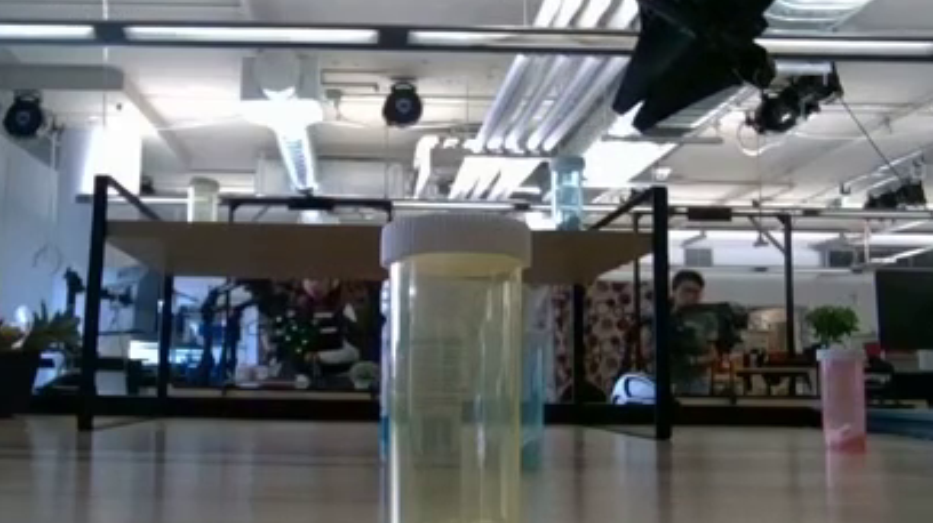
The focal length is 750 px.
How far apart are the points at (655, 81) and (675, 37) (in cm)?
3.1
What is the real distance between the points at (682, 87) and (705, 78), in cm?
1.6
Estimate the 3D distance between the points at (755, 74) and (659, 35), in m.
0.10
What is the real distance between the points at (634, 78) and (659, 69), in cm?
2.0
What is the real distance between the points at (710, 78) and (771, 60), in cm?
5.4
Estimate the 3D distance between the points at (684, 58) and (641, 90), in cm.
3.4
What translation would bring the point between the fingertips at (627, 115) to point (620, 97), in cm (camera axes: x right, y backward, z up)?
-1.1, 1.8, 0.9
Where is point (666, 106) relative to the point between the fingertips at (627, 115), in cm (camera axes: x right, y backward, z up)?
2.9, 0.1, 0.7
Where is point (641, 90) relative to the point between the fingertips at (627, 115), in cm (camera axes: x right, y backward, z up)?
-0.1, 3.1, 1.0
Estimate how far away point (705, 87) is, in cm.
55.2
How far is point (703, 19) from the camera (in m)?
0.50
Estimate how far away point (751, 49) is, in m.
0.56
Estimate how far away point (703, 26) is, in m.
0.49
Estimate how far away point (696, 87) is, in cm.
55.2
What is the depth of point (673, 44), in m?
0.51
